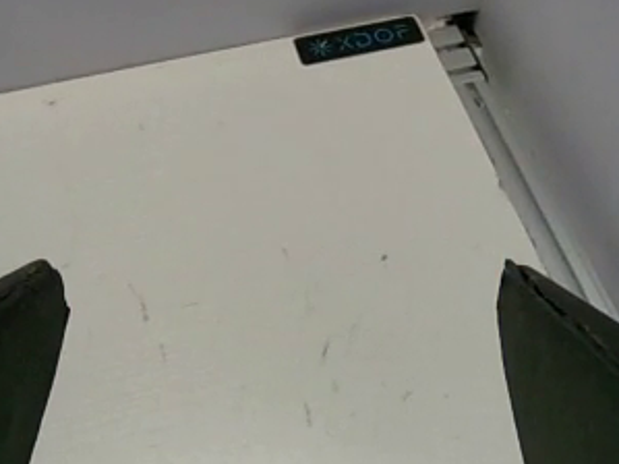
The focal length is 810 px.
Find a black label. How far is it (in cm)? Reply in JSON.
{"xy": [384, 36], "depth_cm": 70.1}
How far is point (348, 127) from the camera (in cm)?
64.3
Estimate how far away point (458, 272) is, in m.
0.567
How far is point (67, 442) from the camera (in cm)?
50.1
